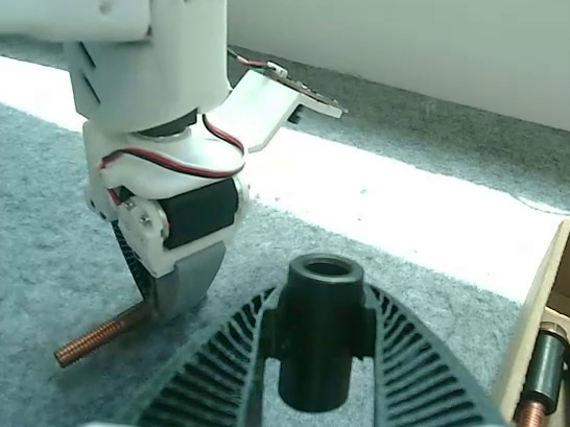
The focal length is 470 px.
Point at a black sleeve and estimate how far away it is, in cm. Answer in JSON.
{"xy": [318, 332], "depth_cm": 11.6}
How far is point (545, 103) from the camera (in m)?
0.433
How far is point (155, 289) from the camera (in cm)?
22.0
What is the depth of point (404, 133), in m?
0.411
